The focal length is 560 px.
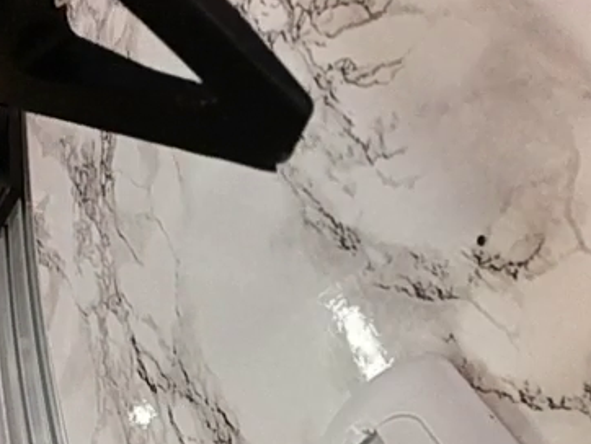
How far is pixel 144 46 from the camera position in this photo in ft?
0.967

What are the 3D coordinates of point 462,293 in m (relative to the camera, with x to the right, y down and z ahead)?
(0.042, 0.018, 0.137)

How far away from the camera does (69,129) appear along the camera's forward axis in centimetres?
33.2

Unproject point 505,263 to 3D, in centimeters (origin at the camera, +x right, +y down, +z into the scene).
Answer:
(5.2, 1.0, 13.2)

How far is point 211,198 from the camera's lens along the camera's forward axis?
0.215 metres

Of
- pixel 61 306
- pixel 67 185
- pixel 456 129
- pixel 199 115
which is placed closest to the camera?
pixel 199 115

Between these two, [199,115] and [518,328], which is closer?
[199,115]

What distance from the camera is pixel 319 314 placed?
165 mm

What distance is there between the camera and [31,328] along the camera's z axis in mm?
294

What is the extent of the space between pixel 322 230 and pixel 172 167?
93 mm

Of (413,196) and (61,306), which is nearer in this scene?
(413,196)

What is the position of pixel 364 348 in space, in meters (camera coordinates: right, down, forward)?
(0.019, 0.035, 0.152)

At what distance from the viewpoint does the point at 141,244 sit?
23.8 cm

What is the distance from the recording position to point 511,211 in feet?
0.442

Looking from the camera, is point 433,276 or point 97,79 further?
point 433,276

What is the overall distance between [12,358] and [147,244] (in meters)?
0.150

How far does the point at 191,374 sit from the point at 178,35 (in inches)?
5.49

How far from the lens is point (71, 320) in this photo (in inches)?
10.41

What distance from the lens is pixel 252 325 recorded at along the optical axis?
0.596 ft

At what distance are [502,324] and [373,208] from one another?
0.053 m

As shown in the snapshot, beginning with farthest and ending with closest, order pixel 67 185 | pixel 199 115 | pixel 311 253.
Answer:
1. pixel 67 185
2. pixel 311 253
3. pixel 199 115

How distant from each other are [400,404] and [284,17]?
0.160m

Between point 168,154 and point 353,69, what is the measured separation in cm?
9.8
